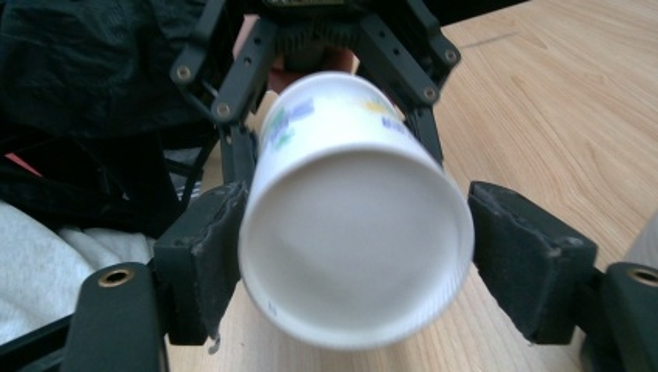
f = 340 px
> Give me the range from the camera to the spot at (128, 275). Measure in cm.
6.5 cm.
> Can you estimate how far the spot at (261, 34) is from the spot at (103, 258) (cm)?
25.2 cm.
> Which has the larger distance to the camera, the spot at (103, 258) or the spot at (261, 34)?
The spot at (103, 258).
